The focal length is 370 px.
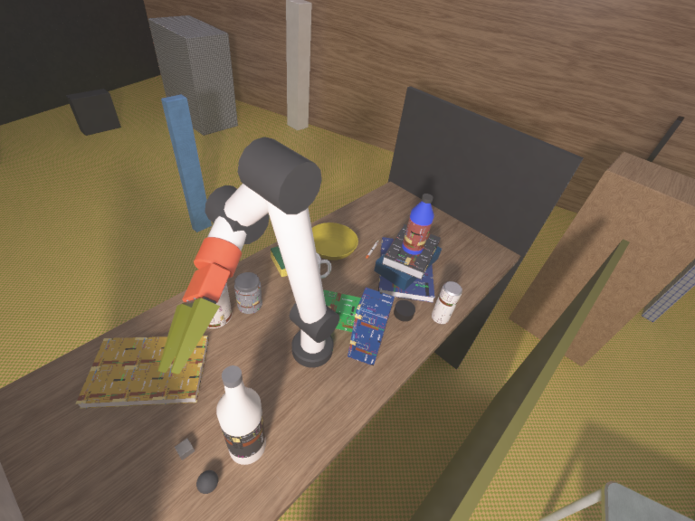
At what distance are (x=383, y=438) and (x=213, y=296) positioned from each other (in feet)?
4.22

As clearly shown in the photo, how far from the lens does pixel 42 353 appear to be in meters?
1.74

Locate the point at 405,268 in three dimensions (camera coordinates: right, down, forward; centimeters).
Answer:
(17.5, 2.3, 110.4)

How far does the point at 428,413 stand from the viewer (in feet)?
5.60

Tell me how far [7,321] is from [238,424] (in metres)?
1.90

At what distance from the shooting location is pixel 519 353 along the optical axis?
1998 mm

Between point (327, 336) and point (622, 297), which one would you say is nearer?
point (327, 336)

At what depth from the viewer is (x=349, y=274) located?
1186 mm

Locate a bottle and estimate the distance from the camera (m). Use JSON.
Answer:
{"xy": [241, 418], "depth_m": 0.633}

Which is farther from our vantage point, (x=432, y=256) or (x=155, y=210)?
(x=155, y=210)

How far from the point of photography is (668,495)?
1.55 meters

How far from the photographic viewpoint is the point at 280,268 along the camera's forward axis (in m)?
1.13

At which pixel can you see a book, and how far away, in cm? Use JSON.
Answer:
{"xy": [408, 260], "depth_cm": 111.5}

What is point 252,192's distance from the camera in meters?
0.55

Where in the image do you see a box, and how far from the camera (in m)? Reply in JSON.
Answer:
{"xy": [369, 326], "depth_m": 0.856}

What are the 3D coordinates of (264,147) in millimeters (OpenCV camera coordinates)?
(-113, -154, 510)

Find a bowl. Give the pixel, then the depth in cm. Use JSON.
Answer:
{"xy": [334, 241], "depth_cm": 128.8}

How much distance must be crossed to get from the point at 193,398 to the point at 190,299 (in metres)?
0.33

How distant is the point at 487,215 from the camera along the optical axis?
136.0 cm

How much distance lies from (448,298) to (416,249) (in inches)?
7.58

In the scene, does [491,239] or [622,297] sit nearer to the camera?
[491,239]
